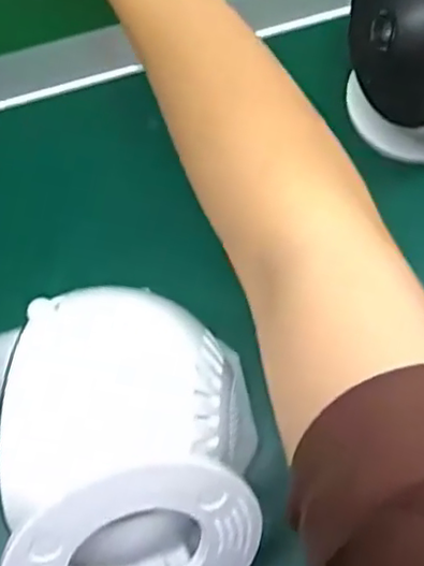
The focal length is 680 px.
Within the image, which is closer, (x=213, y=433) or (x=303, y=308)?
(x=303, y=308)

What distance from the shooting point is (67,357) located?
0.841ft

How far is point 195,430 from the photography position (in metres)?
0.255

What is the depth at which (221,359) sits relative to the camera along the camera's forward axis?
0.901ft

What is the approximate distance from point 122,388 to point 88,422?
0.017m

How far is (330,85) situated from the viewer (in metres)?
0.421

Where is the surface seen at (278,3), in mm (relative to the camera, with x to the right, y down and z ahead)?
(45, -188, 444)

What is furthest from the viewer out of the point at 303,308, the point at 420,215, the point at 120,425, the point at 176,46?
the point at 420,215

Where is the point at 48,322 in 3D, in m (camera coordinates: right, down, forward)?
(-0.061, 0.015, 0.261)

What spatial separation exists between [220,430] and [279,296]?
68 millimetres

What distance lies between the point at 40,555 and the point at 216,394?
8.1 cm

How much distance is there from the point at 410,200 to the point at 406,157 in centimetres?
2.9

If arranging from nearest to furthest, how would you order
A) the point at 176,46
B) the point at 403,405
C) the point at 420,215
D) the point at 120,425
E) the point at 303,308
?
the point at 403,405, the point at 303,308, the point at 120,425, the point at 176,46, the point at 420,215

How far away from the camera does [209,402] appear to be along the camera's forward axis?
26.1 centimetres

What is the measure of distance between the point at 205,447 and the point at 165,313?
54mm

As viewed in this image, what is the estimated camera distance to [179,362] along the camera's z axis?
25.9 cm

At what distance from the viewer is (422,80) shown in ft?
1.041

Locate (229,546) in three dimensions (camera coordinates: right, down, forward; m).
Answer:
(0.006, 0.091, 0.245)

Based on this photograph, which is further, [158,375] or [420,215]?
[420,215]

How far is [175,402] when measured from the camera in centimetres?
25.1

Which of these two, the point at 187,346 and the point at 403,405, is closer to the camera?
the point at 403,405

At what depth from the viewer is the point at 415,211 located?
0.403 m
